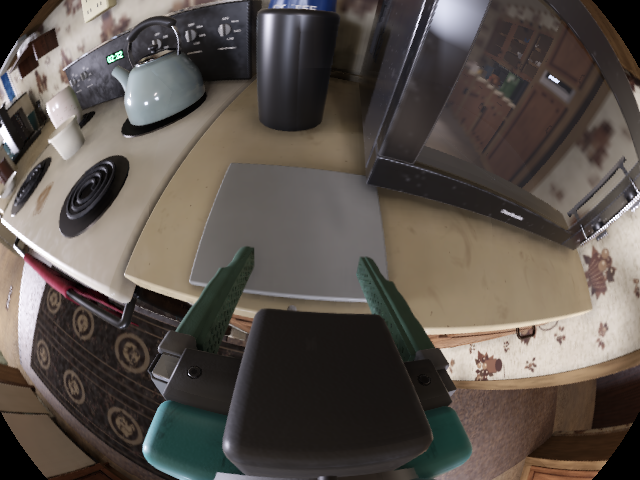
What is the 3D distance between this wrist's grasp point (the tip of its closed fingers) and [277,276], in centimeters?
4.7

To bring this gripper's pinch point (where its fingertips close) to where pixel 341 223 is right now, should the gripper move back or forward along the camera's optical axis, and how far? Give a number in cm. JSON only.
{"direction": "forward", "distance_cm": 7.1}

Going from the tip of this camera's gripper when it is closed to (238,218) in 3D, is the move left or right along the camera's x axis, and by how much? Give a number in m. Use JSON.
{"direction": "left", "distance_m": 0.078}

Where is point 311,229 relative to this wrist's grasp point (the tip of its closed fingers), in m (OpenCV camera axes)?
(0.001, -0.028, 0.062)

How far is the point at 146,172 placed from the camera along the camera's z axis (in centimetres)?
26.1

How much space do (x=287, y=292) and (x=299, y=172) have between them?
154mm

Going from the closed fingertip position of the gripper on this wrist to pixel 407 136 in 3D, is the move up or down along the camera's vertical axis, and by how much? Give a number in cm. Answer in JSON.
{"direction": "up", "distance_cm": 12.3}

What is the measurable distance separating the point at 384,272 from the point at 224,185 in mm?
211

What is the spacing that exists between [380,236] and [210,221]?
0.619 feet

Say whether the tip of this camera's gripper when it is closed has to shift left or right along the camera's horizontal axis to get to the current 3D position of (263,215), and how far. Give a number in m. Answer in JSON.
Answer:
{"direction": "left", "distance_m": 0.051}

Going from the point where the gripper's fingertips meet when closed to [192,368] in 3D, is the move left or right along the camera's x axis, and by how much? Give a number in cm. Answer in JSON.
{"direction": "left", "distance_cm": 2.5}

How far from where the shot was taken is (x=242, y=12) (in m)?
0.281

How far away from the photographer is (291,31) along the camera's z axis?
0.183 m

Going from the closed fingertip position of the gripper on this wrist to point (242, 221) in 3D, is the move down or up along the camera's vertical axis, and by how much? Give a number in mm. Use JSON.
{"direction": "up", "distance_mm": 37}

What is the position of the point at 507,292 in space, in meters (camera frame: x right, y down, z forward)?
(0.274, 0.077, 0.230)

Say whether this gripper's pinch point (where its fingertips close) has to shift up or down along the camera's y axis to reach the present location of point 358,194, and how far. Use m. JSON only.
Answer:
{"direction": "up", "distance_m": 0.073}

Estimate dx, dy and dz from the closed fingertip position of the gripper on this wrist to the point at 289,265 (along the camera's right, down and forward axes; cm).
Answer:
(-1.9, 0.7, 3.9)

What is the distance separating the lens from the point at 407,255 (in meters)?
0.238

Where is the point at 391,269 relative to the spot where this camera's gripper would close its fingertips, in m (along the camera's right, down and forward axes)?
(0.088, 0.015, 0.059)

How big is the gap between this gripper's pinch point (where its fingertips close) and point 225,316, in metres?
0.083
